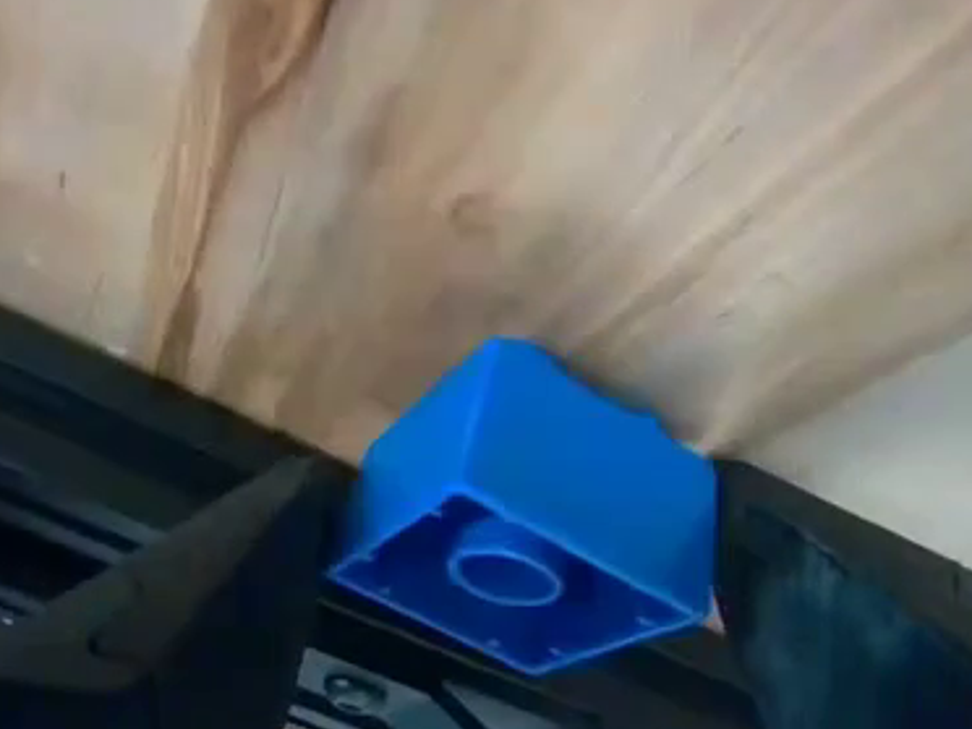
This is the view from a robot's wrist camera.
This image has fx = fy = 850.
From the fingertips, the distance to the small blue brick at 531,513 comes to 2 cm.
